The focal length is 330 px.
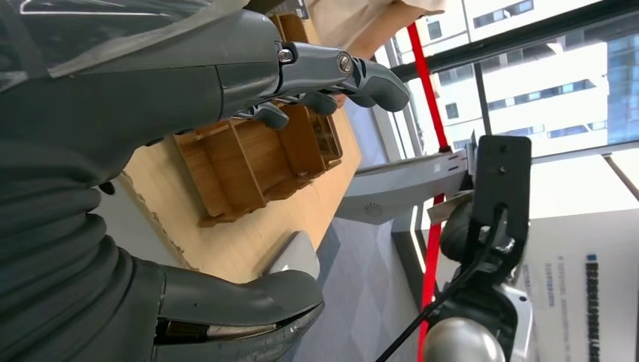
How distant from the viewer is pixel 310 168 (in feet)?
1.365

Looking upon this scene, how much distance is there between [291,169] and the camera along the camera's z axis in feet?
1.411

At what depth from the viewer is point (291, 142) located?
414 millimetres
